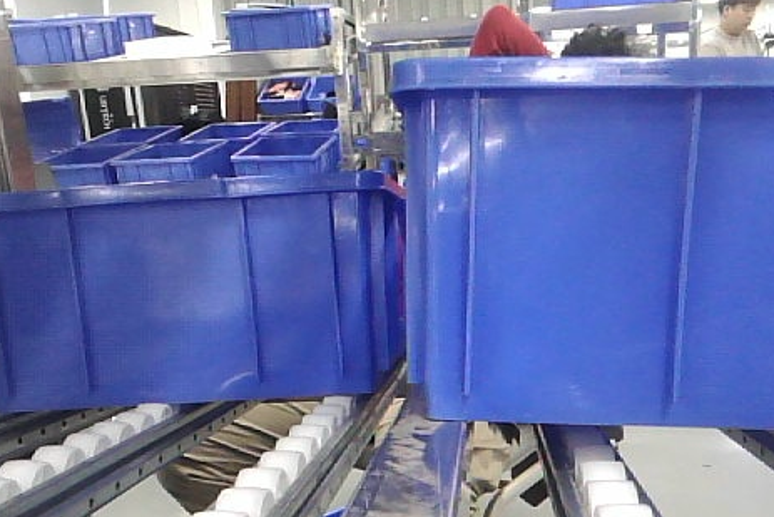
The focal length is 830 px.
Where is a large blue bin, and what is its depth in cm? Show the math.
Location: (656, 241)
Endpoints: (682, 61), (682, 424)
Size in the image = 424 - 61 = 363 px
Physical size ~ 17.3 cm
Distance = focal length * physical size / size in the image = 830 * 17.3 / 363 = 39.6 cm
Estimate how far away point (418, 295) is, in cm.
40.4
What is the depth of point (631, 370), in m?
0.430
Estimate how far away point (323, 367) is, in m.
0.624
